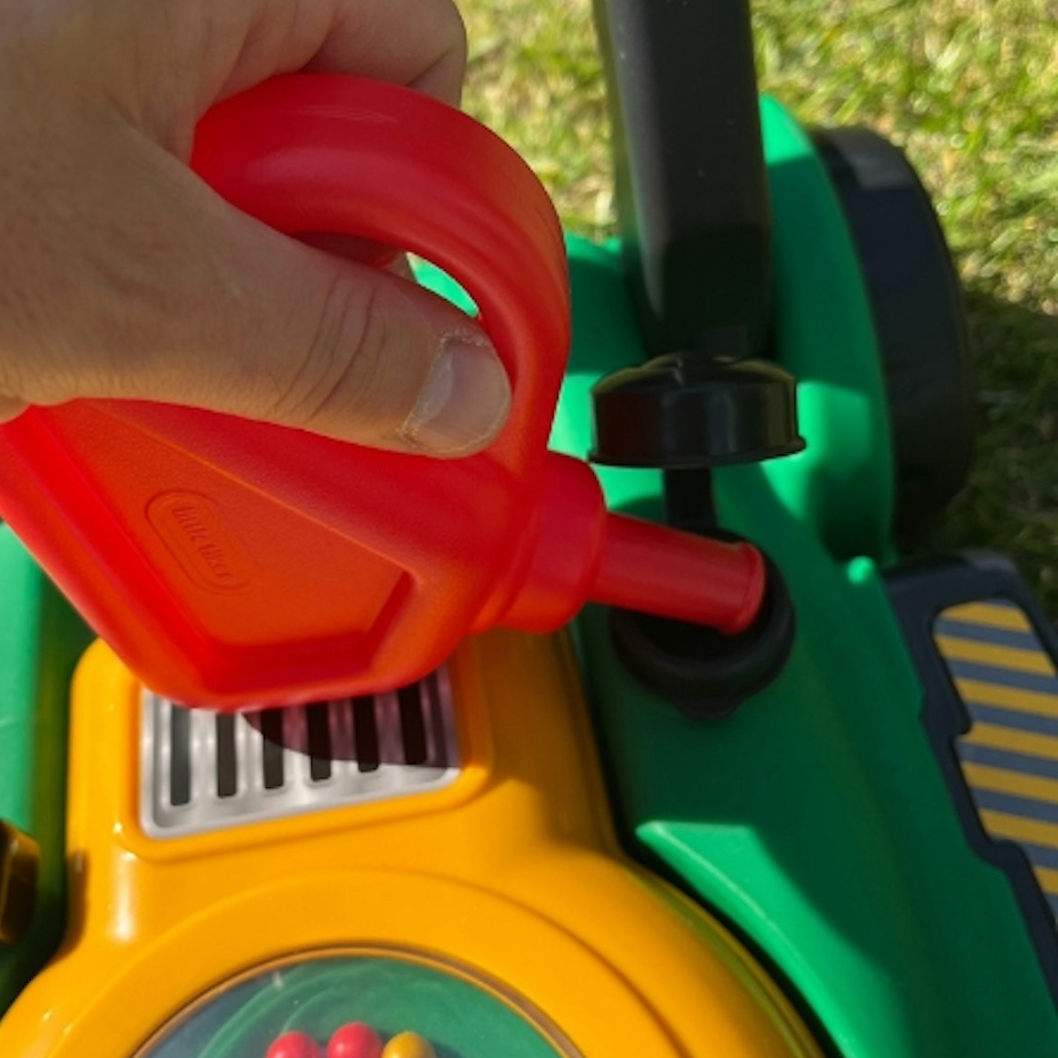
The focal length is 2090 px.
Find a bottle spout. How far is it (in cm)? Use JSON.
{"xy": [679, 576], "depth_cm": 43.0}
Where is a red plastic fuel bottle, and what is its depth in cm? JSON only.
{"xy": [318, 510], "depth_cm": 37.4}
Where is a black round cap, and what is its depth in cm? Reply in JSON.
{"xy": [695, 414], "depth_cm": 40.5}
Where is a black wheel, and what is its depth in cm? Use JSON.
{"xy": [911, 322], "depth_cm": 49.0}
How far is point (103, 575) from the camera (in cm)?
40.3
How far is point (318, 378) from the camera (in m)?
0.34
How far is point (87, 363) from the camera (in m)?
0.33
